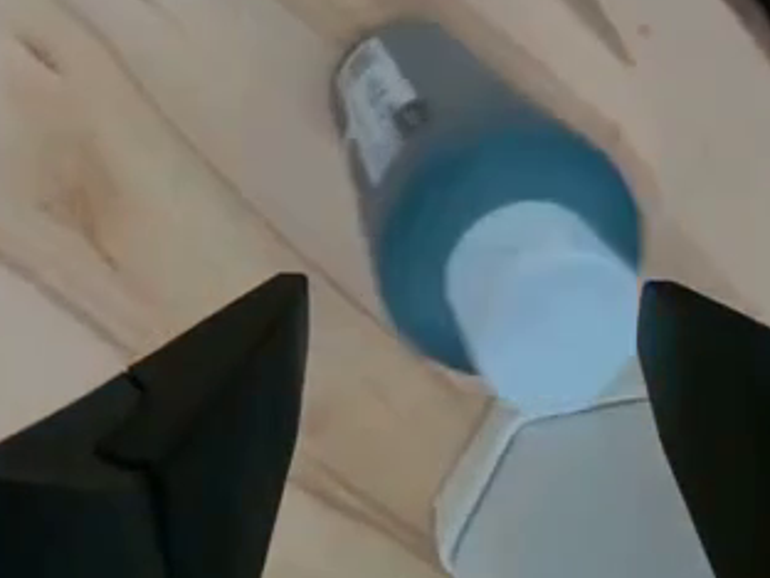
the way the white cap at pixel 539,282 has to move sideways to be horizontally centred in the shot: left.
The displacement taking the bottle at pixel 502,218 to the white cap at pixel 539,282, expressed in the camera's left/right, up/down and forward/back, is 0.3 cm right, 0.8 cm down and 1.2 cm back.
